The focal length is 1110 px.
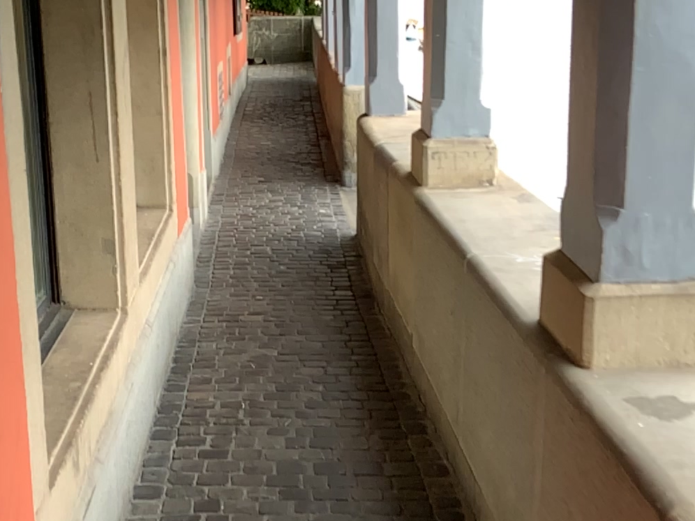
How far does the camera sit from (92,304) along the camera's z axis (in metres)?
3.23

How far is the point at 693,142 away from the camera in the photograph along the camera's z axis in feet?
7.47

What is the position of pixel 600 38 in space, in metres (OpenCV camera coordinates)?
(0.50, -0.45, 2.30)

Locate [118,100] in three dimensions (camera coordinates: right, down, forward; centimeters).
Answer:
(-72, -50, 345)

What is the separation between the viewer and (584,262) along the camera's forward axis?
7.98ft

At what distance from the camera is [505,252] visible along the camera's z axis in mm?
3170

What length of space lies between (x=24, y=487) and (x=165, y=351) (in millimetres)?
2544

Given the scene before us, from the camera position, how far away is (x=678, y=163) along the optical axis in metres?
2.32

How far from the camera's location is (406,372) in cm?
429

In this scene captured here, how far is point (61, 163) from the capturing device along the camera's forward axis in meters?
3.15

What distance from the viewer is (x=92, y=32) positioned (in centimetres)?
324

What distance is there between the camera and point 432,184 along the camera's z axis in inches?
167

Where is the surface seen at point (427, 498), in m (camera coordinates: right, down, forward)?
(0.23, 0.70, 3.30)

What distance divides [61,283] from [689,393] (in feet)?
5.31

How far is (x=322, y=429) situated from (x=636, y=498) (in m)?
1.99
